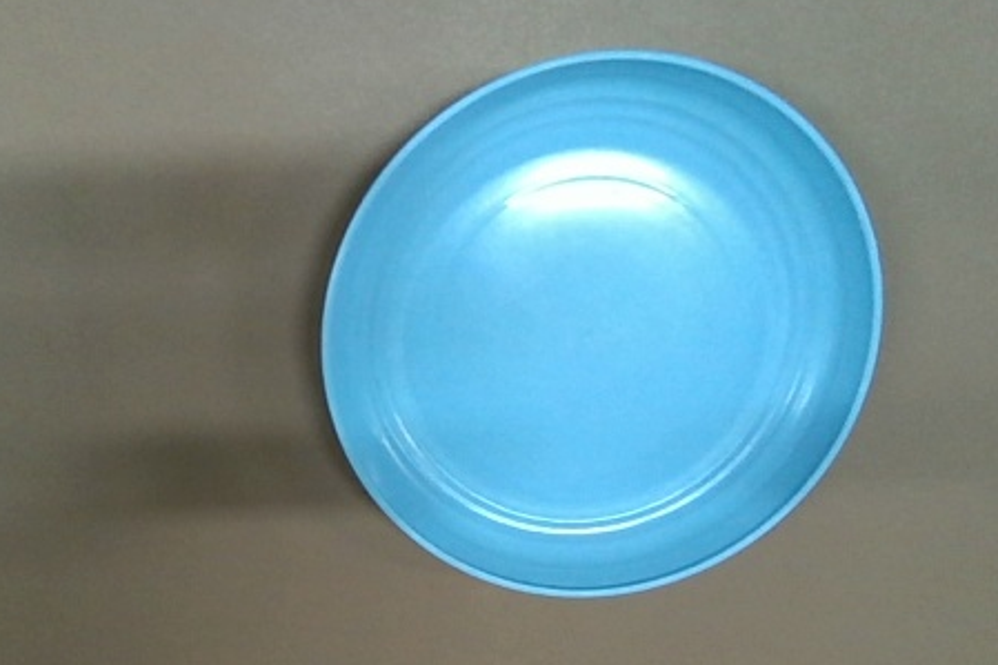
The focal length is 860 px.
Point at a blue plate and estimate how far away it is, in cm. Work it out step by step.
Location: (603, 323)
Edge pixels: (399, 526), (806, 119)
Span in the image = sqrt((806 - 399)^2 + (526 - 119)^2) = 576 px
Actual span ≈ 19.5 cm
Distance from the camera = focal length * actual span / span in the image = 860 * 19.5 / 576 = 29.1 cm
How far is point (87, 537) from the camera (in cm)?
35.5
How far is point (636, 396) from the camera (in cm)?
32.8
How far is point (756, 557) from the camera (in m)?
0.356
